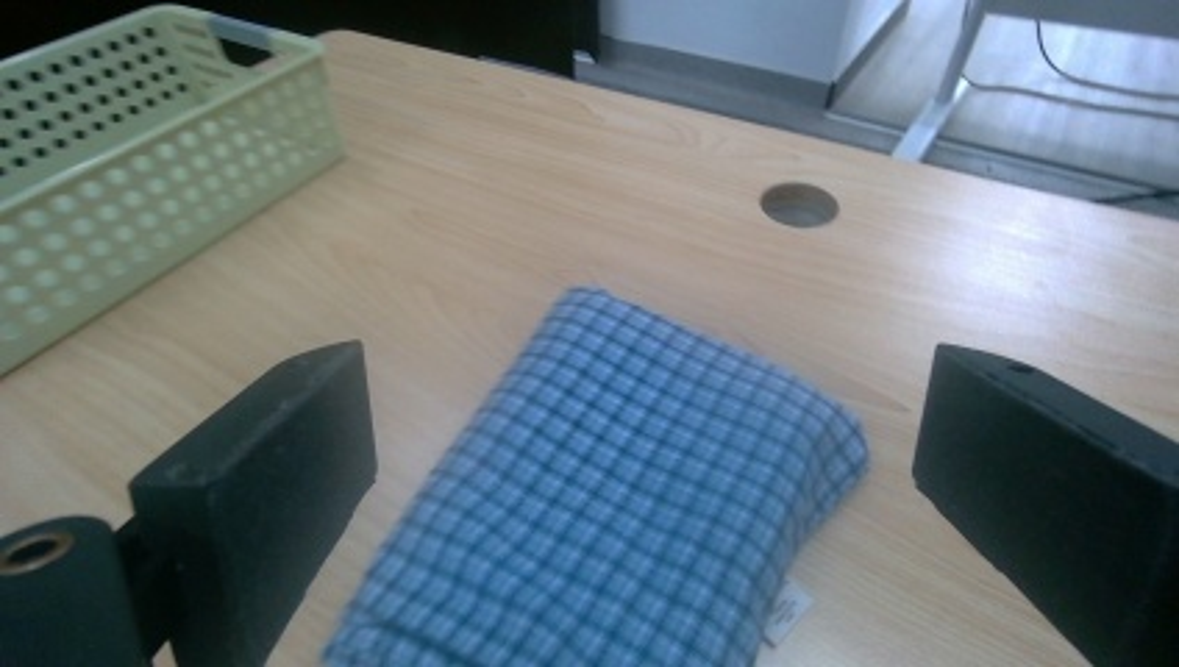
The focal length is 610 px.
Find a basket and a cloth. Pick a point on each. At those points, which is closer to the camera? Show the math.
Basket: pixel (165, 132), depth: about 34.8 cm
Cloth: pixel (635, 482), depth: about 23.2 cm
Depths: 23.2 < 34.8
Answer: cloth
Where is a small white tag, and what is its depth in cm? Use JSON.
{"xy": [791, 604], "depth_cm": 22.9}
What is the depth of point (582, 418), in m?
0.247
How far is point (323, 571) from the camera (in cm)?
24.9
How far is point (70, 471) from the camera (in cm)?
29.1
